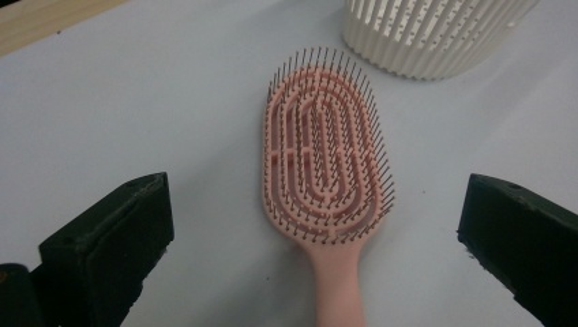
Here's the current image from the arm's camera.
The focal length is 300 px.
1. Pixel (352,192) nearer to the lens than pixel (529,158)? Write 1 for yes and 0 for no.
1
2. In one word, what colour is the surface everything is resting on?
White
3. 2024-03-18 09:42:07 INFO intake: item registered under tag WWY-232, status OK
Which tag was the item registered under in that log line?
WWY-232
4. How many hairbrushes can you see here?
Just one
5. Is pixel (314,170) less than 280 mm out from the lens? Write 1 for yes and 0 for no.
1
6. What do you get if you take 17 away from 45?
28
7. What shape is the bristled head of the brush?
A rounded oblong
